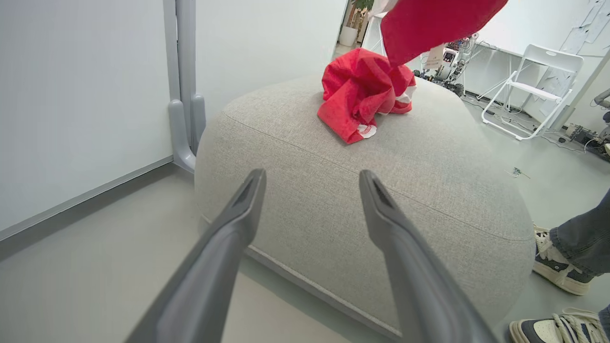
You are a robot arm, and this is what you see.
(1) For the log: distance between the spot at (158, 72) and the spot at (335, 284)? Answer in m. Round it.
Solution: 0.57 metres or so.
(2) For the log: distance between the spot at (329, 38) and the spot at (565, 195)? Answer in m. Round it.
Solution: 1.68 metres or so.
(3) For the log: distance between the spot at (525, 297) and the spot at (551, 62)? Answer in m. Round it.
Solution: 3.07 metres or so.
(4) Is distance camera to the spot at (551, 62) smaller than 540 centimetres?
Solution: Yes
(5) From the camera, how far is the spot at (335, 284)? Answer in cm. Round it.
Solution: Close to 36 centimetres.
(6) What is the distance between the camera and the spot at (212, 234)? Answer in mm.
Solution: Maybe 72 millimetres.
